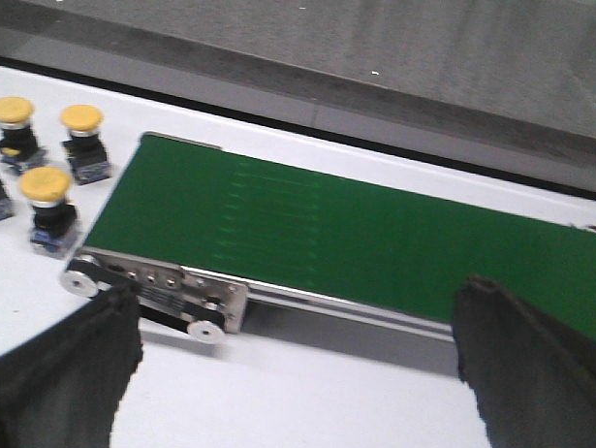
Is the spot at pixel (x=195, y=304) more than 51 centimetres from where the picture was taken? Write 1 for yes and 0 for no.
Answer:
0
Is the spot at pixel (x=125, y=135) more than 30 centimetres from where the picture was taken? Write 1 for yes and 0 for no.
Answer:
1
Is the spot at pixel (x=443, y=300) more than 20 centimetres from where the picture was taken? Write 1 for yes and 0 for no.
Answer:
1
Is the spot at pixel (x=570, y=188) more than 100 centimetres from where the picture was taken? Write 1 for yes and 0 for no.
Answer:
0
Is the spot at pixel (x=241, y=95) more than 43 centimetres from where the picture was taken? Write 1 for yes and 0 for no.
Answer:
1
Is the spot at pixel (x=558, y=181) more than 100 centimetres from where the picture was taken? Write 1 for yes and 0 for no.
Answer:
0
